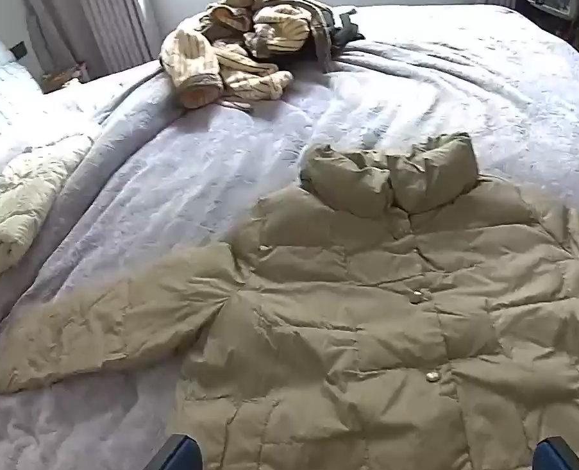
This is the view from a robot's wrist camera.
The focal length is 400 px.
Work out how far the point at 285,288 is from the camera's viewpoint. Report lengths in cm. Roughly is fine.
Depth: 46 cm.

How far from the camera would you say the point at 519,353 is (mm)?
331 mm, roughly.

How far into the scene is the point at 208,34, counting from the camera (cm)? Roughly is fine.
Depth: 102 cm.

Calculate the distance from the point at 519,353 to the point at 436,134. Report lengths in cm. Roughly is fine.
Best guess: 46 cm.

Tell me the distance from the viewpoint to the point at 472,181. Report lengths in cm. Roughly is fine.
Around 50 cm.

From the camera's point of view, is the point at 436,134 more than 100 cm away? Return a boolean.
false

